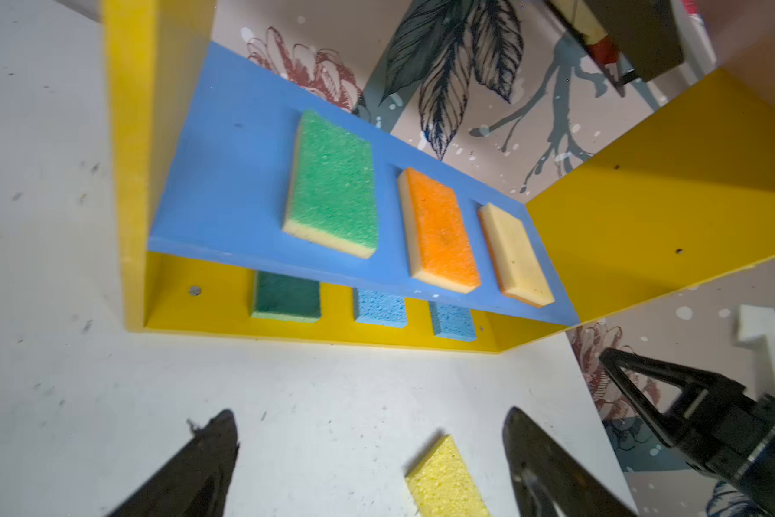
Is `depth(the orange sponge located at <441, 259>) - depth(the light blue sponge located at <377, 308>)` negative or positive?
Negative.
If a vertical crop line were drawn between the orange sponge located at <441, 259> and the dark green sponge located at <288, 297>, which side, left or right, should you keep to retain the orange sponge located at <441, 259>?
Right.
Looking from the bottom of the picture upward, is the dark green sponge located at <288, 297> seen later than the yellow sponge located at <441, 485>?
Yes.
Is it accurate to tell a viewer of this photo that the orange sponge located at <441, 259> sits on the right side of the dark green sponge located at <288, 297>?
Yes.
